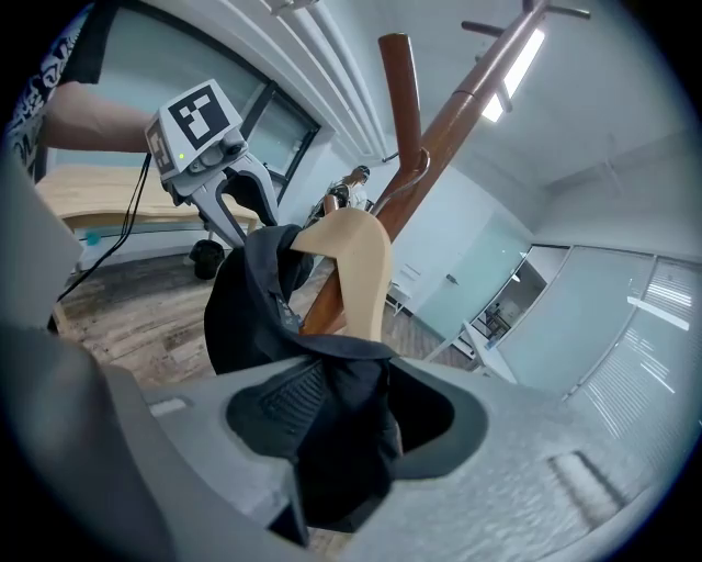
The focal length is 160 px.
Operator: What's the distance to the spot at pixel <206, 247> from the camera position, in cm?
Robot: About 114.8 centimetres.
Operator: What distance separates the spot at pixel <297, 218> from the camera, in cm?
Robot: Estimated at 246.5 centimetres.
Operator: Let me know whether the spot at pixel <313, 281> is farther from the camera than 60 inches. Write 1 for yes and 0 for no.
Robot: 1
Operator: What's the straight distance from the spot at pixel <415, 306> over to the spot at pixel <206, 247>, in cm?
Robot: Roughly 300.9 centimetres.
